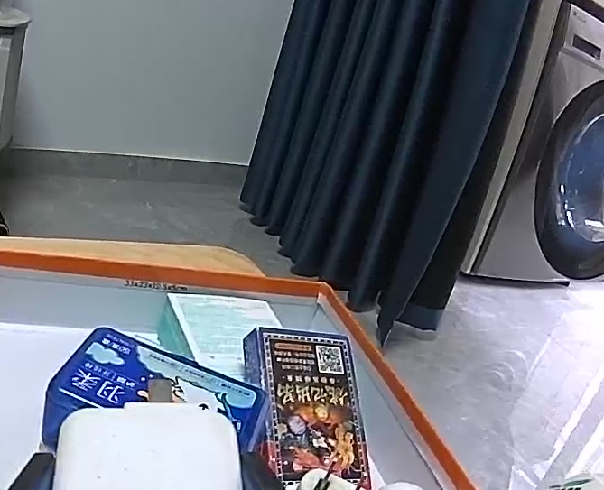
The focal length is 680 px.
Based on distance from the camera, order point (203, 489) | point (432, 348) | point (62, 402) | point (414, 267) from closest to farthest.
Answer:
point (203, 489) → point (62, 402) → point (414, 267) → point (432, 348)

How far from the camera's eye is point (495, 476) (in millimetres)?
1111

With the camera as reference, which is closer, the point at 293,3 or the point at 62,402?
the point at 62,402

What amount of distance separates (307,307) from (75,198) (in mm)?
1072

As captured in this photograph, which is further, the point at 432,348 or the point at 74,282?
the point at 432,348

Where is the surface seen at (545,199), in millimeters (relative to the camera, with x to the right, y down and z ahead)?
(504, -99, 1312)

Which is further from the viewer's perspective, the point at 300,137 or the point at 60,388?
the point at 300,137

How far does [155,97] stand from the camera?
142.2 cm

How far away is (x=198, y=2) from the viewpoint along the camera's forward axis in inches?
53.32

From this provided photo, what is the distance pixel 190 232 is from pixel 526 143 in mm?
739

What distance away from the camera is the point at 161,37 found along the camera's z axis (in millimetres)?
1360

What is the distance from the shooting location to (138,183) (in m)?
1.502

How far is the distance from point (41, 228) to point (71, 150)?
0.914ft

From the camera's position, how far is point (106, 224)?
1.268m

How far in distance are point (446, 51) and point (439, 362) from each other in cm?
65.9

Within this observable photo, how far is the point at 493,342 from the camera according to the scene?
5.120ft

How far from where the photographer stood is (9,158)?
52.64 inches

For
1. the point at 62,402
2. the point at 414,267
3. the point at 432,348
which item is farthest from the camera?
the point at 432,348

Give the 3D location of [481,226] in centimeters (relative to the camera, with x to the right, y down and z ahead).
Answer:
(40.3, -4.5, 146.2)

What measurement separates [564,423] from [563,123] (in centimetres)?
62.6

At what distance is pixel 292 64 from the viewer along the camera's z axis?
53.84 inches

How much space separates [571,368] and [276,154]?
2.992 ft

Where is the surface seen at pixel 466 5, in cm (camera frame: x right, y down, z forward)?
(28.0, -38.4, 102.2)
